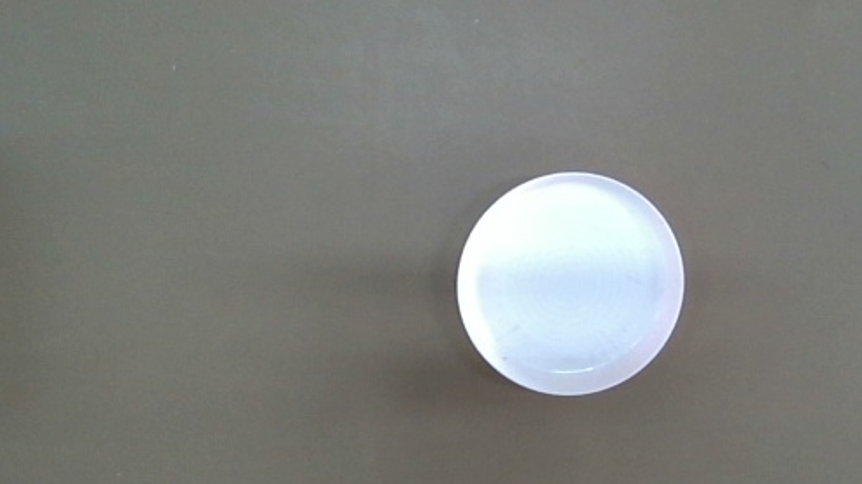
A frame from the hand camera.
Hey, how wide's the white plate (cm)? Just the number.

18.4

